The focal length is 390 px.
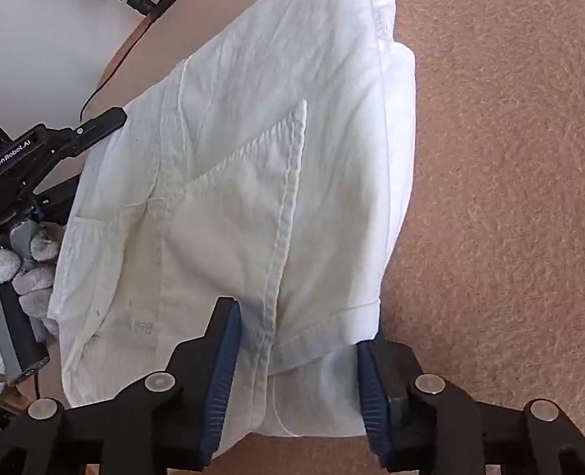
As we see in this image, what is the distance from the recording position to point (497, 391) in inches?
3.77

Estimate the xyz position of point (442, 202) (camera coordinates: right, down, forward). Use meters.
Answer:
(0.050, -0.011, 0.124)

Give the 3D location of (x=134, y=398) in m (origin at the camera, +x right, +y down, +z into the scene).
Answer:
(-0.033, 0.035, 0.074)

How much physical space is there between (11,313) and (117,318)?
0.406 feet

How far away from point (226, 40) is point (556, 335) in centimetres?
19.9

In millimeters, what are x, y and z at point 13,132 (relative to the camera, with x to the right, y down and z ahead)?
(-824, -292, 916)

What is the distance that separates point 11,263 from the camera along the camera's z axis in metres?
0.240

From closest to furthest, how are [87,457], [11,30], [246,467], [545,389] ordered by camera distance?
[87,457]
[545,389]
[246,467]
[11,30]

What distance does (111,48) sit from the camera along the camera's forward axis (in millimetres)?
635

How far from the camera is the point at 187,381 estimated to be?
8.3 cm

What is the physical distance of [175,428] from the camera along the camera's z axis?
0.231 ft

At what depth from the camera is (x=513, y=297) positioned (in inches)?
3.95

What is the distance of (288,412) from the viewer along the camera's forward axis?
0.380 feet

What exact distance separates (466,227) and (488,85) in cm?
5.4

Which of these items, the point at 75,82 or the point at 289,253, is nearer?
the point at 289,253

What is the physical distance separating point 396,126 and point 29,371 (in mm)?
295

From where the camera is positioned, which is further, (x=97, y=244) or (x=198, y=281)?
(x=97, y=244)

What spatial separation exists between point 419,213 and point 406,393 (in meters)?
0.069

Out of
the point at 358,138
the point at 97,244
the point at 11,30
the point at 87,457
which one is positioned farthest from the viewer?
the point at 11,30

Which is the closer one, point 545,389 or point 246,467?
point 545,389

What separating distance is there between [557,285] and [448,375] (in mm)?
41

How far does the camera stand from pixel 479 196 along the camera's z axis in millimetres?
115

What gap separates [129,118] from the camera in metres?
0.262
